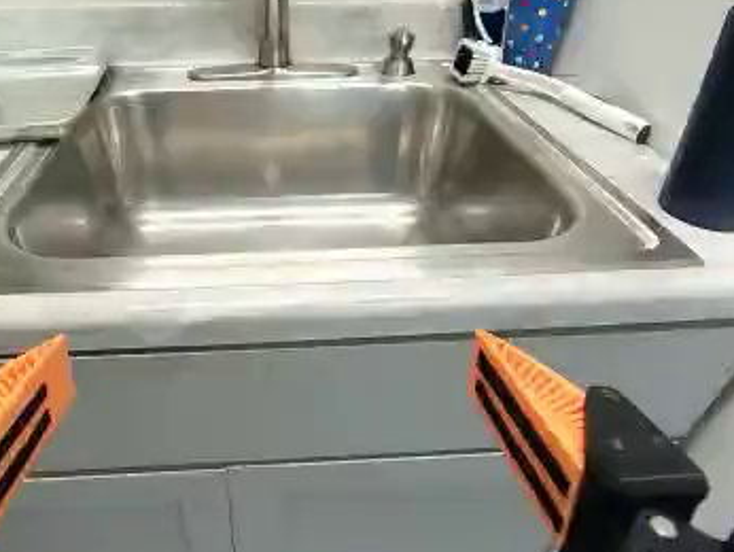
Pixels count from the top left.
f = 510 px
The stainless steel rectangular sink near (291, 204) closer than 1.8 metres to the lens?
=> yes
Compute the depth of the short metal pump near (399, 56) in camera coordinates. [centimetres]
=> 76.7 centimetres
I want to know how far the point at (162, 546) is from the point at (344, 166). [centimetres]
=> 57.0 centimetres
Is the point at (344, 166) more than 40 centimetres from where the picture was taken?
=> yes
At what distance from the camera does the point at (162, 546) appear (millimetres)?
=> 561 millimetres
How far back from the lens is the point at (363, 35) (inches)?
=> 32.4 inches
